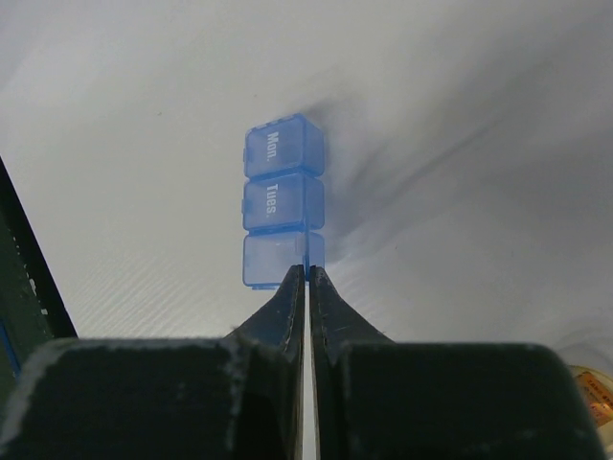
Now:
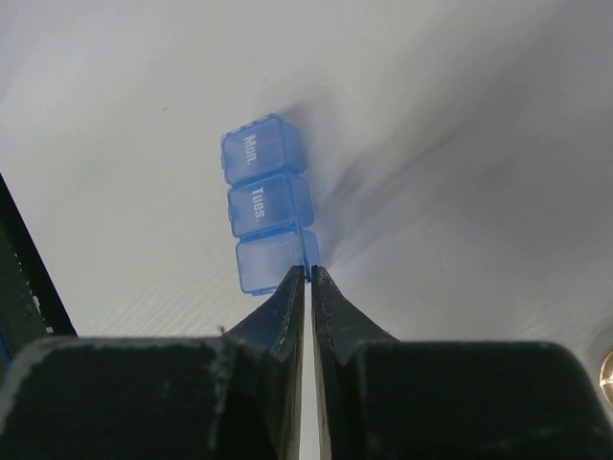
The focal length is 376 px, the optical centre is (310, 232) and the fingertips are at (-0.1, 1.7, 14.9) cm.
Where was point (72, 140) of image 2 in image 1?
[71, 133]
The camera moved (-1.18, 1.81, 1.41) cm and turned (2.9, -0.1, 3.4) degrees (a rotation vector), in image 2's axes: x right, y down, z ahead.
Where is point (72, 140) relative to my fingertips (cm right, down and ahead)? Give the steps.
Same point in image 1: (71, 133)
Lens distortion: small
With the camera's turn undone = (71, 133) rotated by (-2.9, 0.1, -3.4) degrees = (70, 167)
Parallax in y = 167 - 140 = 27 px
Pixels from centre = 167 - 232 = -65 px
Depth = (focal length * move down - pixels from centre * move ahead) / parallax = (376 * 1.81 - (-65) * 1.41) / 27 = (680.56 - (-91.65)) / 27 = 772.21 / 27 = 28.6 cm
Right of the camera: about -18.4 cm
Down from the camera: about -7.1 cm
From the fingertips = (right, down, depth) - fingertips = (-18.4, -7.1, 28.6) - (-0.1, 1.7, 14.9) = (-18.3, -8.8, 13.7) cm
Between the fingers? no
